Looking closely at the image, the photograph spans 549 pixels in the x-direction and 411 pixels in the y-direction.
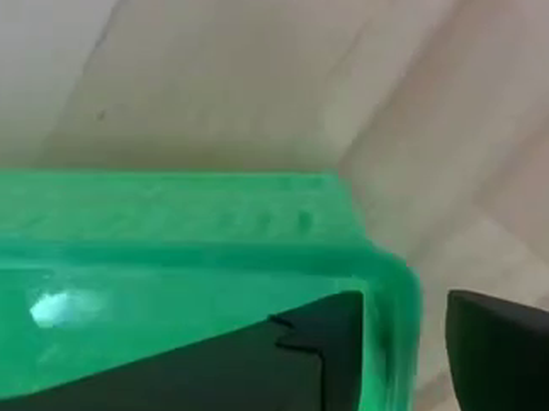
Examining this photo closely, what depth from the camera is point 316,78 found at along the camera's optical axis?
0.14m

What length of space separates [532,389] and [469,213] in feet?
0.29

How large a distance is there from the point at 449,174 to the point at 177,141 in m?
0.08

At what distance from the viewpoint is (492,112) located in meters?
0.14

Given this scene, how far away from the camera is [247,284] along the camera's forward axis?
0.531 ft

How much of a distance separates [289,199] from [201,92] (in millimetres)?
39

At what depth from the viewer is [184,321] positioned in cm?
17.1

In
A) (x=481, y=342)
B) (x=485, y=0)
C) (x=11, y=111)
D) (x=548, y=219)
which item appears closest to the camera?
(x=481, y=342)

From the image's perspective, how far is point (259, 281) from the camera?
16.1 centimetres

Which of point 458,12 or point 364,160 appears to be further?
point 364,160

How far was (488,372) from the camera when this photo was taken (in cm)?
8.0

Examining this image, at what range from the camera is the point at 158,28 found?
5.73 inches

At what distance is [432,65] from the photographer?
0.441ft

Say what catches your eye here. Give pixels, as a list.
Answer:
- green basket [99,277]

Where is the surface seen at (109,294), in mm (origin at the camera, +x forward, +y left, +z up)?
(173, 48, -27)

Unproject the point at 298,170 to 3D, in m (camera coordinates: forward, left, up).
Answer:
(0.155, -0.007, 0.010)

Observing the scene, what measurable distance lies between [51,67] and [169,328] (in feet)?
0.27

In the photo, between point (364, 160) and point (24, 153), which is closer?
point (364, 160)
